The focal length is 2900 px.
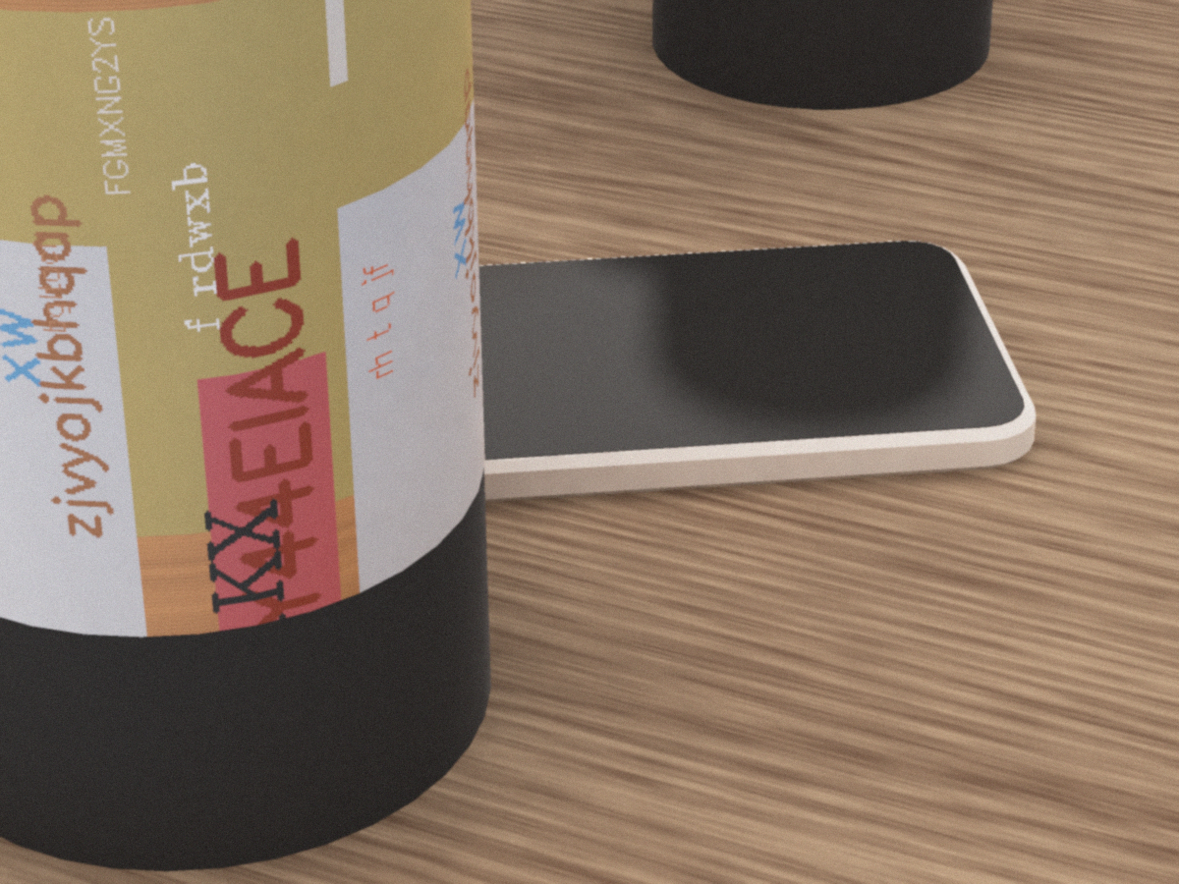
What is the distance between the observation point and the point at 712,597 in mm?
464

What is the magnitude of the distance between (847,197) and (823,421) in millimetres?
105

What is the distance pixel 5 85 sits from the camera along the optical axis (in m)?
0.346

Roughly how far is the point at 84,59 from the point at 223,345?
0.042m

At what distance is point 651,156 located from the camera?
60.6 cm

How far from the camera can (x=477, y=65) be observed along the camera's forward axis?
0.648 metres

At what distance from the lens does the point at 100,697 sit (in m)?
0.391

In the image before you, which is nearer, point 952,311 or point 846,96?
point 952,311

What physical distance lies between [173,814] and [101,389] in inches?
2.68

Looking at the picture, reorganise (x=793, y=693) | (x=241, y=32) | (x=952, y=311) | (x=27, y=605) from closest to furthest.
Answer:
(x=241, y=32)
(x=27, y=605)
(x=793, y=693)
(x=952, y=311)

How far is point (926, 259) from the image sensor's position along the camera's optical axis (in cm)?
54.7

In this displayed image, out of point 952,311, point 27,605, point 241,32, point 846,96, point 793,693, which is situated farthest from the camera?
point 846,96

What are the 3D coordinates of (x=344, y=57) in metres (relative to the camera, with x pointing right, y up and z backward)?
(-0.030, 0.047, -0.355)

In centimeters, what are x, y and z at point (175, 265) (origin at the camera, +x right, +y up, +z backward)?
(-5.1, 2.2, -35.8)

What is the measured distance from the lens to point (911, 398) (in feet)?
1.646

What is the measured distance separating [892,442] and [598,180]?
128 mm

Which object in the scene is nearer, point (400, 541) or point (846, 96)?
point (400, 541)

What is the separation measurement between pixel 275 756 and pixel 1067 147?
27.4 cm

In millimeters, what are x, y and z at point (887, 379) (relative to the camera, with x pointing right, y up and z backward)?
(52, 11, -507)

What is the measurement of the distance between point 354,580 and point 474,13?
30.5cm

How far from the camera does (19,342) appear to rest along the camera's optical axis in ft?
1.196

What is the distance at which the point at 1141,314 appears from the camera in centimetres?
54.5
